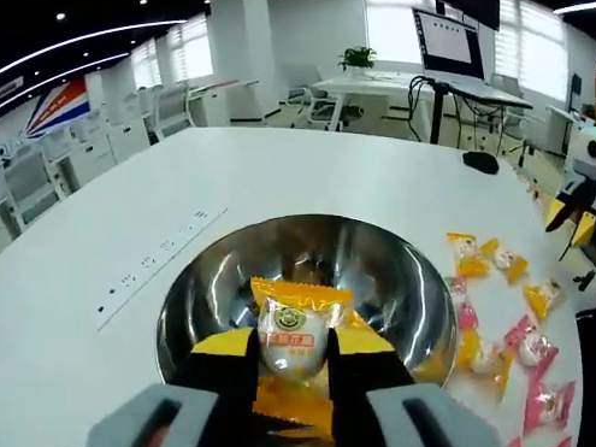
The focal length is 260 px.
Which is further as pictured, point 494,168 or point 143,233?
point 494,168

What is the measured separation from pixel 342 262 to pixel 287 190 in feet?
0.85

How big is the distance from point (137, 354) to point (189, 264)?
0.14 metres

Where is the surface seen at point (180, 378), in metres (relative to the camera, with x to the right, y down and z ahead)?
(-0.039, 0.053, 0.068)

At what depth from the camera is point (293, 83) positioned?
2.79 m

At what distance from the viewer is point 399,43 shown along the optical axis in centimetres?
330.4

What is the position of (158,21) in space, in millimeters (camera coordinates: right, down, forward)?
(-2807, -4001, 3271)

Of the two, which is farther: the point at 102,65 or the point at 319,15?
the point at 102,65

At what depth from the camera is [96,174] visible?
1590mm

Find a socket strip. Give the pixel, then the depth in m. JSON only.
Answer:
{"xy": [159, 264], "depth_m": 0.320}

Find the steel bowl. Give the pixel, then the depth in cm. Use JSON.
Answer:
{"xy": [188, 300], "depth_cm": 17.0}

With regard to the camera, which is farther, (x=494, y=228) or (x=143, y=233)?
(x=143, y=233)

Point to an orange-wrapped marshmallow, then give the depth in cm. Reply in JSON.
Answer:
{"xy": [295, 330], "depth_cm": 9.9}

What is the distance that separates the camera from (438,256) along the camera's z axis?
0.29 m

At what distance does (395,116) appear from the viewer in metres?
3.65

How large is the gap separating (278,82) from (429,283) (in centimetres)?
448.8

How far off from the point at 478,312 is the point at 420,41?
766mm

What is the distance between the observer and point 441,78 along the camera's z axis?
566 millimetres

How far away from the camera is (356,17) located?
3.26m

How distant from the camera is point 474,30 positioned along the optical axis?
577 millimetres
